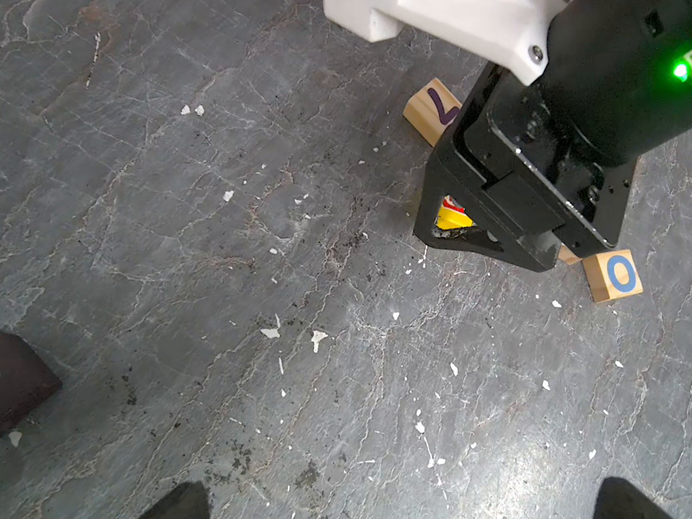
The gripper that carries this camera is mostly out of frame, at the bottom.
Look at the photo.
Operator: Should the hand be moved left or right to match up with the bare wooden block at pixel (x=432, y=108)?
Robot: Right.
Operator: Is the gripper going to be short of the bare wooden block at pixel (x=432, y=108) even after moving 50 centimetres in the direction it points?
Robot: No.
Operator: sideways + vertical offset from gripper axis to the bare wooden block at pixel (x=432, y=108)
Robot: Right: 2.0 centimetres / up: 6.3 centimetres.
